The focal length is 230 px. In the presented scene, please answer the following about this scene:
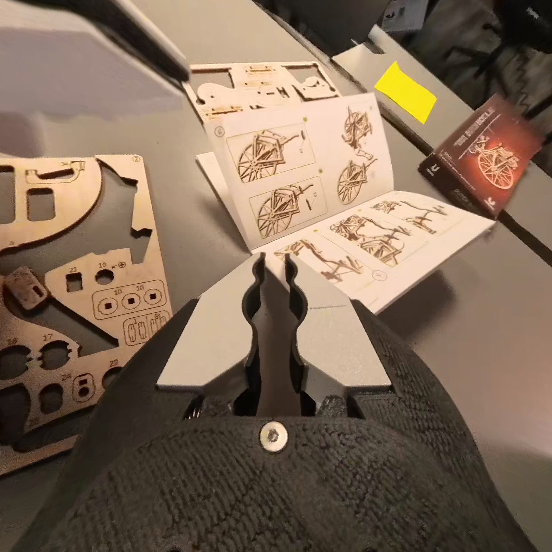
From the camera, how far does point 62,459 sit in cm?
10.5

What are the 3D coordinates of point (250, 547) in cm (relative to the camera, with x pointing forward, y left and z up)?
(3.7, 0.4, -4.3)

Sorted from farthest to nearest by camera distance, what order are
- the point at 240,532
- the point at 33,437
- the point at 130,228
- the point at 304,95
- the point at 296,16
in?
1. the point at 296,16
2. the point at 304,95
3. the point at 130,228
4. the point at 33,437
5. the point at 240,532

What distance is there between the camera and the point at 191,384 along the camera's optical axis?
6.5 cm

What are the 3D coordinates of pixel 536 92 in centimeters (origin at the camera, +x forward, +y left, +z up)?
(246.8, -277.2, 195.3)

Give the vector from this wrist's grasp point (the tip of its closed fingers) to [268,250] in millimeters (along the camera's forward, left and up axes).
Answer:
(13, 5, 4)

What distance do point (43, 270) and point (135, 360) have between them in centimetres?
10.4

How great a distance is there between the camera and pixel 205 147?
7.31 inches

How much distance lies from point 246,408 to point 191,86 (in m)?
0.259

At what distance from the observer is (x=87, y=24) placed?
0.056 metres

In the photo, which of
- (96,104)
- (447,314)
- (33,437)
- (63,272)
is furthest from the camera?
(447,314)

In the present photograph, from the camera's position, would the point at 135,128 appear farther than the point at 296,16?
No

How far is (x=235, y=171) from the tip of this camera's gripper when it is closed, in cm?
6.2

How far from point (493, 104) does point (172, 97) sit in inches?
17.32

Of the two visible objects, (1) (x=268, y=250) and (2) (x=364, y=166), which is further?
(2) (x=364, y=166)

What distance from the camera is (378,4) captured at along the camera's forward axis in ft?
0.982

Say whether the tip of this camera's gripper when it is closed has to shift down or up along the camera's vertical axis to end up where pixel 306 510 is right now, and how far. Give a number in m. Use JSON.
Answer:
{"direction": "down", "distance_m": 0.054}

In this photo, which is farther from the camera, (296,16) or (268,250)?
(296,16)

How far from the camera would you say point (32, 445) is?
0.103 metres

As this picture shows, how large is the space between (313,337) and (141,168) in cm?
16.4

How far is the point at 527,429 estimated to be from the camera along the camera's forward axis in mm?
180

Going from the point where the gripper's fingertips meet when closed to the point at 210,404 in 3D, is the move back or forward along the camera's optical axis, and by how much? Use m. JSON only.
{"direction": "back", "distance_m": 0.094}

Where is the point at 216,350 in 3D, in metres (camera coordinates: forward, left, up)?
(0.074, 0.019, -0.024)

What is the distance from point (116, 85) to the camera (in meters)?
0.063

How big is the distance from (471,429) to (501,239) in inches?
8.08

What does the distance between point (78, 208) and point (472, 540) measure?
0.202 metres

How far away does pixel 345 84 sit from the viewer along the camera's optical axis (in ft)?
0.896
